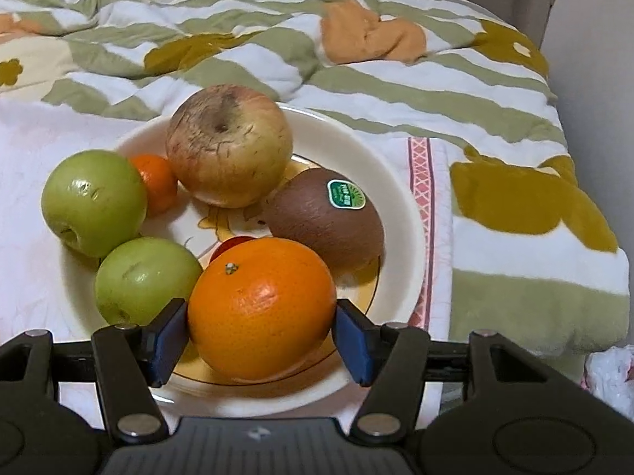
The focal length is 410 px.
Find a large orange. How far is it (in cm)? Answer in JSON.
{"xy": [262, 306], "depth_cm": 12.1}
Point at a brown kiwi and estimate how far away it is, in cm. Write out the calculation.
Position in the image: (341, 227)
Edges: (281, 188), (381, 252)
Size in the image = √((381 − 281)² + (252 − 188)²) = 119 px
Physical size ≈ 6.3 cm
Distance = focal length × physical size / size in the image = 410 × 6.3 / 119 = 21.7 cm
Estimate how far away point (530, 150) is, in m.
0.537
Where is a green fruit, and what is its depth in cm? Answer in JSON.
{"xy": [94, 203], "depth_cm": 18.3}
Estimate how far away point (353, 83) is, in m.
0.675
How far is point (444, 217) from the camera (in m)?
0.252
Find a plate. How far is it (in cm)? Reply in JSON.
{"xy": [387, 287], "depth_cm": 20.8}
